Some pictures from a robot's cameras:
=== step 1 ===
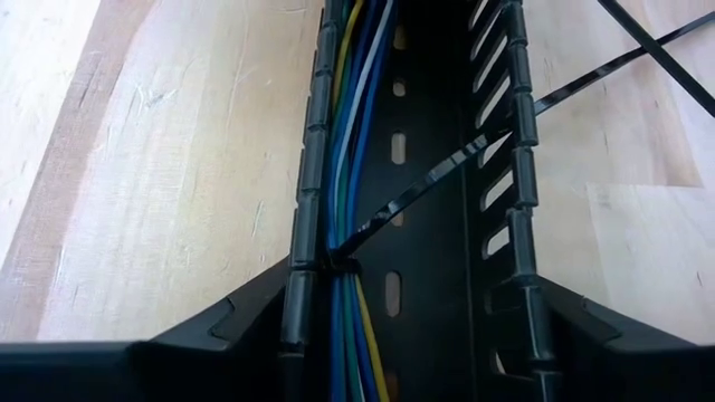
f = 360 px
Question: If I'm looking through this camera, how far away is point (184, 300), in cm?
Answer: 10.5 centimeters

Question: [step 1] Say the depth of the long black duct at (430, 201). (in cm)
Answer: 11.2 centimeters

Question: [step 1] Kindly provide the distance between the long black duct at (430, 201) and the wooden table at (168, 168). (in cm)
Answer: 8.6 centimeters

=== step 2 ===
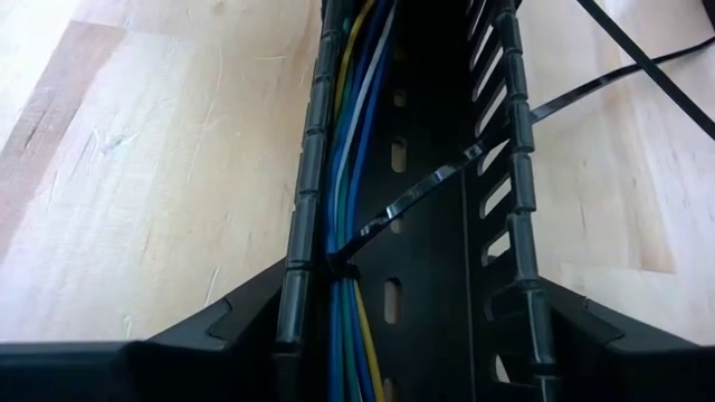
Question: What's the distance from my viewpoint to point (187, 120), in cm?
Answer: 12.3 centimeters

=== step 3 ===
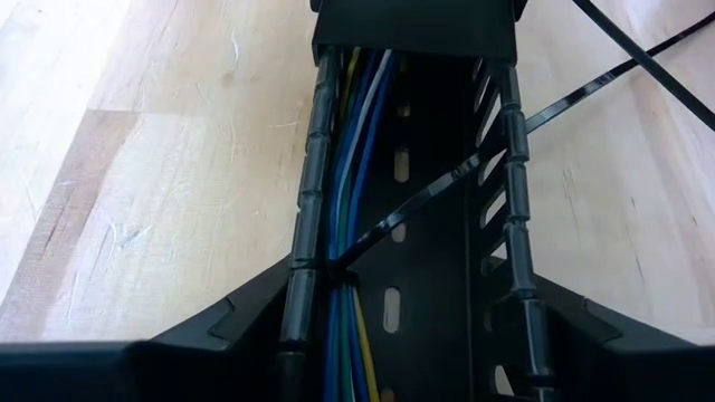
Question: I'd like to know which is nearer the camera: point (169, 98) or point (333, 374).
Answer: Point (333, 374)

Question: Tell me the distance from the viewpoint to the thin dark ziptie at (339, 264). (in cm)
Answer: 9.0 centimeters

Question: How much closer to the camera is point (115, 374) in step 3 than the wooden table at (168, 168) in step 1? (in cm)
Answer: 8.3 centimeters

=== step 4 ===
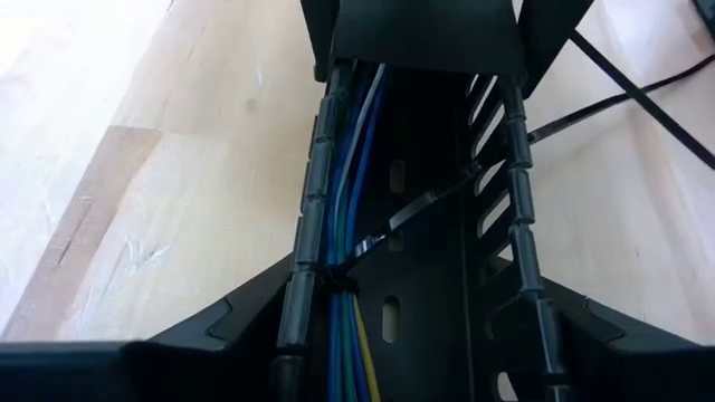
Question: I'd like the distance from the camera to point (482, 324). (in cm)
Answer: 9.6 centimeters

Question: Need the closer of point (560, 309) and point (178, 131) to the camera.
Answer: Point (560, 309)

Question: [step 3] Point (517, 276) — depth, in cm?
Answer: 7.2 centimeters

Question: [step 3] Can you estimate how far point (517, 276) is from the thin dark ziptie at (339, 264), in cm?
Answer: 4.1 centimeters

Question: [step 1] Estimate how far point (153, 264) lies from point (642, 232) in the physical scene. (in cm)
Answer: 15.9 centimeters

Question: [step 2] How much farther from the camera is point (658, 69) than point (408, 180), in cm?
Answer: 4.0 centimeters

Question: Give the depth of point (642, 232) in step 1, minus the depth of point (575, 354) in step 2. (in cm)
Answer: 5.9 centimeters

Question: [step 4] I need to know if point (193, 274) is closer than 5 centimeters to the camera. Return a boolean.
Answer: False

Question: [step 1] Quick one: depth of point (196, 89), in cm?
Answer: 12.8 centimeters

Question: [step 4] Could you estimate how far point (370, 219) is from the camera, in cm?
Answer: 11.3 centimeters

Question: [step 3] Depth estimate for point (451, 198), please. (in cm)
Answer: 11.4 centimeters

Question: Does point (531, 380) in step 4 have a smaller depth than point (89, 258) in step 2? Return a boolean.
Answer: True

